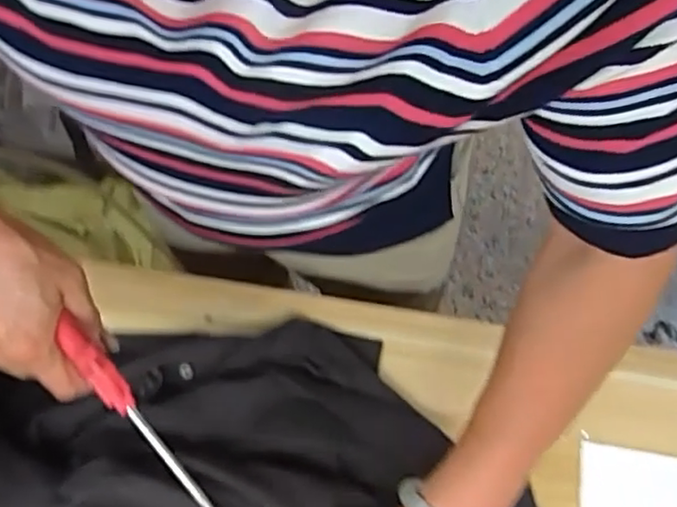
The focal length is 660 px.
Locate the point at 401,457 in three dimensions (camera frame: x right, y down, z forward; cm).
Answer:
(5.2, 16.8, 53.4)

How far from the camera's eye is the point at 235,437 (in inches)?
20.18

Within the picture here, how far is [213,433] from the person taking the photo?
0.51 metres

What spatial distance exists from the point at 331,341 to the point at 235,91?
1.025 feet

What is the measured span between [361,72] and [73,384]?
10.53 inches

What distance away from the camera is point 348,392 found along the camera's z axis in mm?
550

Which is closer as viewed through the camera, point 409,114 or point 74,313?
point 409,114

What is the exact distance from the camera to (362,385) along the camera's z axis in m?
0.56

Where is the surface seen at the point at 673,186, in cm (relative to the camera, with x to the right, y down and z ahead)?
(16.2, -3.2, 31.9)

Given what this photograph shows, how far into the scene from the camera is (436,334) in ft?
1.92

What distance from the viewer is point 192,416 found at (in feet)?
1.73

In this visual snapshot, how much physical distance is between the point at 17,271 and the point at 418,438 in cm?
33.8

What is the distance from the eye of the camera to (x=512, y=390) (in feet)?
1.31

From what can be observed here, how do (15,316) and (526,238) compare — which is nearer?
(15,316)

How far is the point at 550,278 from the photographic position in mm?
400

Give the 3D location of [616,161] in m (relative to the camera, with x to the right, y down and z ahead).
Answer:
(0.131, -0.043, 0.313)

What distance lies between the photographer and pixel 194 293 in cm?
60.2

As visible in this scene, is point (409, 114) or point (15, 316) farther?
point (15, 316)

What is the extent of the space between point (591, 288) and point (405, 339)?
0.24 metres

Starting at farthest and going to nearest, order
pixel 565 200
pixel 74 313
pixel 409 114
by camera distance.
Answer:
pixel 74 313 → pixel 565 200 → pixel 409 114

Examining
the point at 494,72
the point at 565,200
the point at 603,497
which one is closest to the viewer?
the point at 494,72

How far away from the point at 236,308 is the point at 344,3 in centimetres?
38.9

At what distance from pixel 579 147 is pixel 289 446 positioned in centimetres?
32.6
